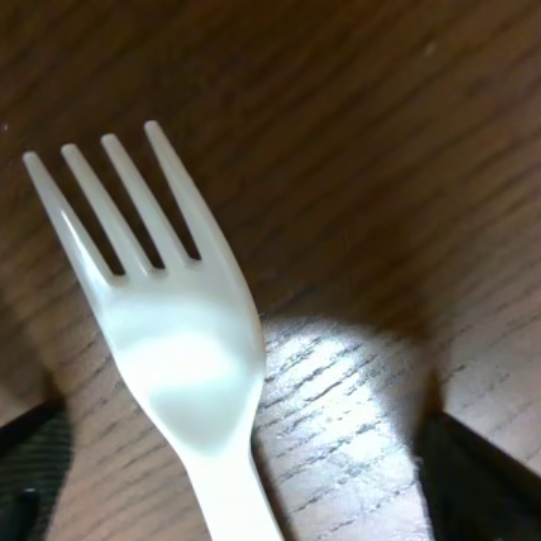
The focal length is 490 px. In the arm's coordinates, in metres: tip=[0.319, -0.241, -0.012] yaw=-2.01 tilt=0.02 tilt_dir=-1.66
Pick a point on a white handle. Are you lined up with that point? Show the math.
White handle: at (226, 483)
Where the gripper would land: (239, 447)
Offset right in the picture: about -0.003 m
Offset up in the picture: about -0.008 m
Picture right, in the arm's axes = (cos(yaw), sin(yaw)) = (cos(-2.01), sin(-2.01)) = (-0.425, -0.905)
Picture up, in the arm's axes = (-sin(yaw), cos(yaw)) = (0.905, -0.425)
Move = offset right * picture right + offset up * picture up = -0.003 * (-0.425, -0.905) + (-0.008) * (0.905, -0.425) = (-0.006, 0.006) m
New position = tip + move = (0.319, -0.241) + (-0.006, 0.006) = (0.313, -0.235) m
Length of the move = sqrt((-0.006)^2 + 0.006^2) = 0.008 m
Lined up (within 0.02 m)? 0.008 < 0.02, so yes
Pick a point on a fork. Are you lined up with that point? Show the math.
Fork: at (176, 316)
Where the gripper would land: (239, 447)
Offset right in the picture: about -0.010 m
Offset up in the picture: about 0.032 m
Picture right, in the arm's axes = (cos(yaw), sin(yaw)) = (cos(-2.01), sin(-2.01)) = (-0.425, -0.905)
Picture up, in the arm's axes = (-sin(yaw), cos(yaw)) = (0.905, -0.425)
Move = offset right * picture right + offset up * picture up = -0.010 * (-0.425, -0.905) + 0.032 * (0.905, -0.425) = (0.033, -0.005) m
New position = tip + move = (0.319, -0.241) + (0.033, -0.005) = (0.352, -0.246) m
Length of the move = sqrt(0.033^2 + (-0.005)^2) = 0.033 m
Lined up (within 0.02 m)? 0.033 >= 0.02, so no
